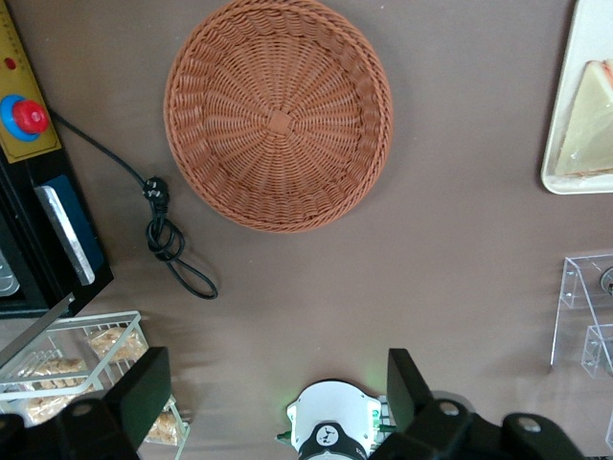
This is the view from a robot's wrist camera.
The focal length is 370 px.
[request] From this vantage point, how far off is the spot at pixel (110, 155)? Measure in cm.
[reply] 56.0 centimeters
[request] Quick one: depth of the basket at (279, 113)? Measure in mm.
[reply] 502 millimeters
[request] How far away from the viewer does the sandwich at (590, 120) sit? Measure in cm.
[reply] 46.4 centimeters
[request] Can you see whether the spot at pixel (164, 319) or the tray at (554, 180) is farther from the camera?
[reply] the spot at pixel (164, 319)
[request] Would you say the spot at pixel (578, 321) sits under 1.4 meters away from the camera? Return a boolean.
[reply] true
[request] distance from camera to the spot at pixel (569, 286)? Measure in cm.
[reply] 59.5 centimeters
